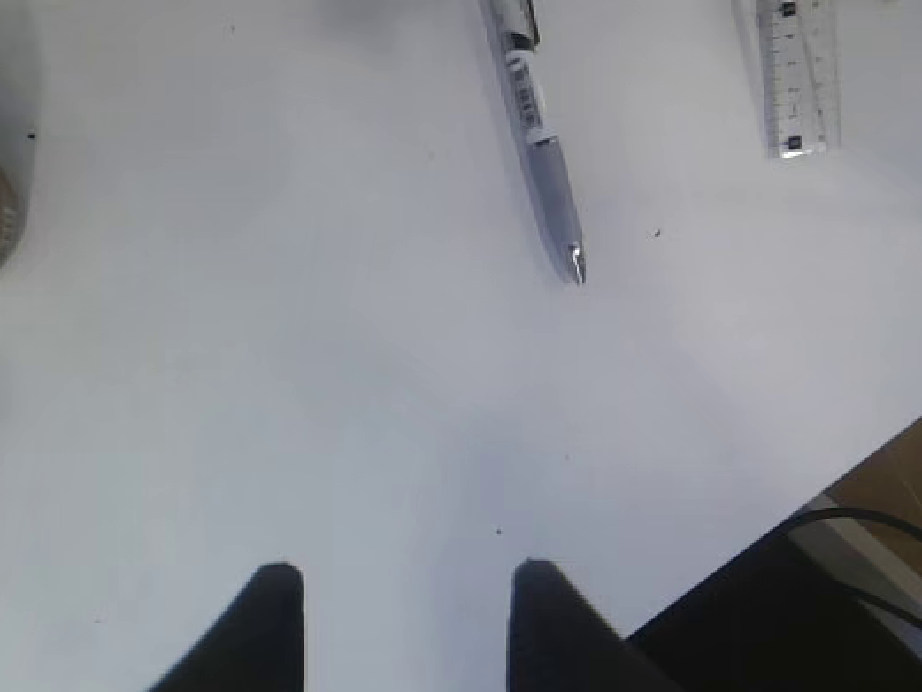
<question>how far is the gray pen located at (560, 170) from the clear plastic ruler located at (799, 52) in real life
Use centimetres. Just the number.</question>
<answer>11</answer>
